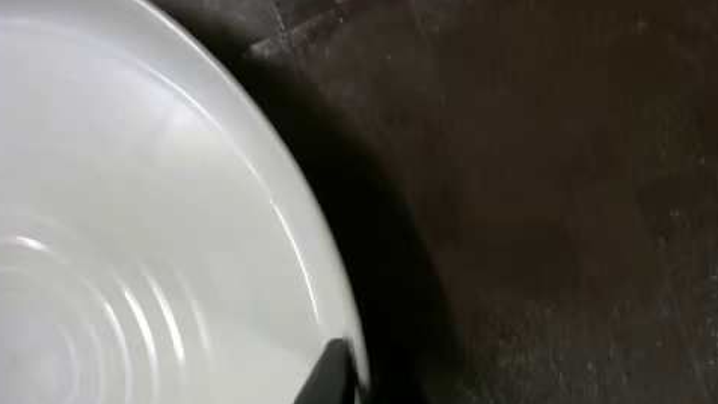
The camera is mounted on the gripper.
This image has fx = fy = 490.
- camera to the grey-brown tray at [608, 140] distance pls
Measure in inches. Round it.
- 3 in
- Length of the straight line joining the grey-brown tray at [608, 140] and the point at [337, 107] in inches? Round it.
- 2 in
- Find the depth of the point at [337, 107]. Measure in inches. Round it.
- 4 in
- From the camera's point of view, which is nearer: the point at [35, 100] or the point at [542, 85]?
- the point at [542, 85]
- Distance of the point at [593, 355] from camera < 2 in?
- nope
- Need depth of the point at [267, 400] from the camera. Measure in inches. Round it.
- 4 in
